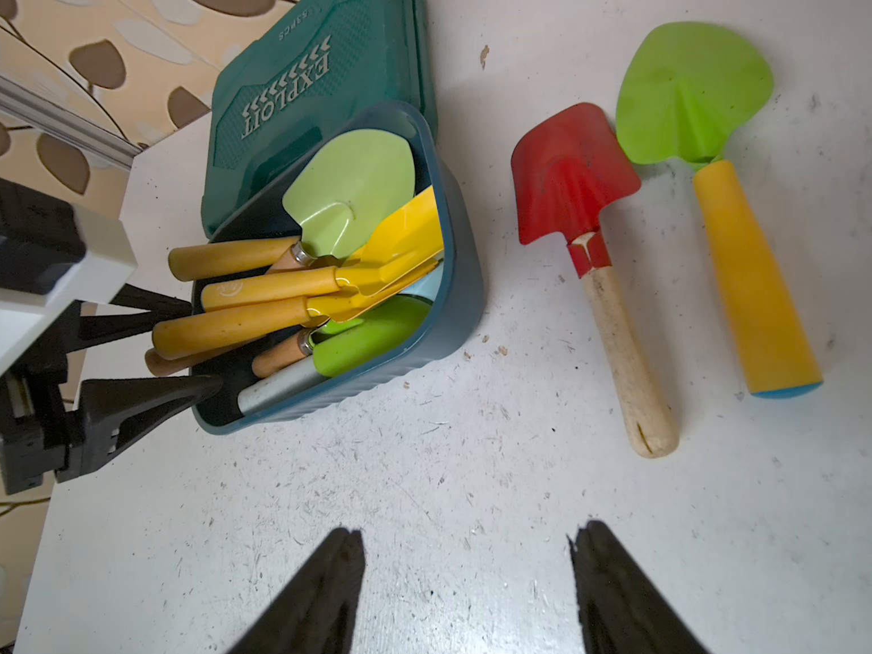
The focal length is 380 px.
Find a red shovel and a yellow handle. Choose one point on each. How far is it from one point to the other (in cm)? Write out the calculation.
Red shovel: at (573, 171), depth: about 21.5 cm
Yellow handle: at (777, 357), depth: about 15.8 cm
Difference across the image: about 11.6 cm
Depth difference = 21.5 - 15.8 = 5.7 cm
Straight-line distance = sqrt(difference across the image^2 + depth difference^2) = sqrt(11.6^2 + 5.7^2) = 12.9 cm
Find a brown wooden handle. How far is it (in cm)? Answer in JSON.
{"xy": [649, 421], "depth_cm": 17.8}
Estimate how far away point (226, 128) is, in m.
0.371
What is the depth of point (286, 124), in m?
0.316
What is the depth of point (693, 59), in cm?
20.4
